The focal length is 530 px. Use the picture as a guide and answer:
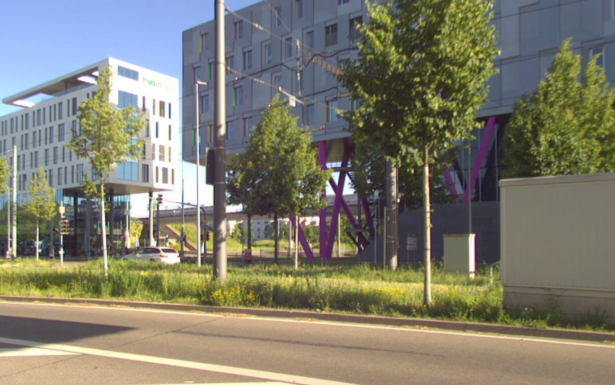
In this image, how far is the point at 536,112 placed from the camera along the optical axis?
757 inches

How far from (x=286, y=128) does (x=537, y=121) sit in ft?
86.4

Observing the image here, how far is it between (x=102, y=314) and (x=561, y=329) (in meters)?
7.85

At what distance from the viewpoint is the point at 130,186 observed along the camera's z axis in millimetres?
77067

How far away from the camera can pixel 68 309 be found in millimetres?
10657

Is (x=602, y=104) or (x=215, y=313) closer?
(x=215, y=313)

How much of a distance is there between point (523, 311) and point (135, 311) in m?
6.91

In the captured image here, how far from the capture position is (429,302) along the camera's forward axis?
35.0 feet

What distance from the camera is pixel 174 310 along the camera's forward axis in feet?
33.9

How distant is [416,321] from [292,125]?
1476 inches

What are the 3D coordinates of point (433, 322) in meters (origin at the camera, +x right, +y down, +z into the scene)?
(1.91, 1.95, 8.40)

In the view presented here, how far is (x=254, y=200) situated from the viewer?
42.1 m

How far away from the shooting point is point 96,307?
11.0m

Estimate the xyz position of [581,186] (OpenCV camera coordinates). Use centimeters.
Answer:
(401, -7, 861)

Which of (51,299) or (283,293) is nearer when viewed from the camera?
(283,293)

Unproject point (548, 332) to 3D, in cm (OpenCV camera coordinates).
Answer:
(329, 189, 780)

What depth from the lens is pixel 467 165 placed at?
48.8m

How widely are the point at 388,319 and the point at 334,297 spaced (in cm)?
157

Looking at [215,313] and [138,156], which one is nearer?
[215,313]

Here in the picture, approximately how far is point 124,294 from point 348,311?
573 centimetres

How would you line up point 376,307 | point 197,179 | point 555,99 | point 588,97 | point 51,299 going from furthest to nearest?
1. point 588,97
2. point 197,179
3. point 555,99
4. point 51,299
5. point 376,307

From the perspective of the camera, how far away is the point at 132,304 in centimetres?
1072

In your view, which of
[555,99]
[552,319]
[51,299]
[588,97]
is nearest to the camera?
[552,319]
